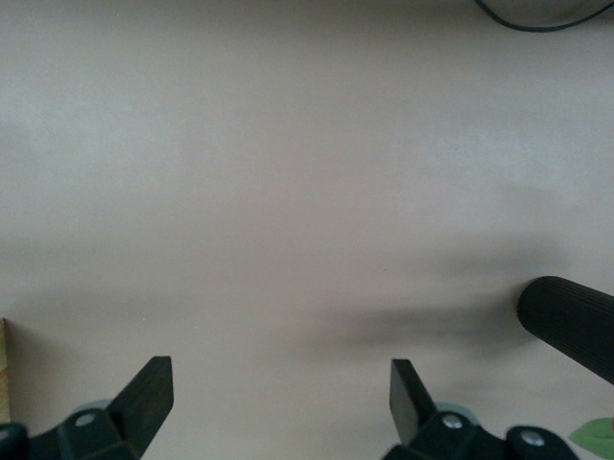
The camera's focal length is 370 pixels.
Operator: Tell me whether the jaws would still fall short of the black ribbed cylinder seen at (570, 315) once pushed 70 centimetres along their axis.
Robot: No.
Operator: left or right to line up w/ the black ribbed cylinder seen at (570, 315)?
Robot: Right.
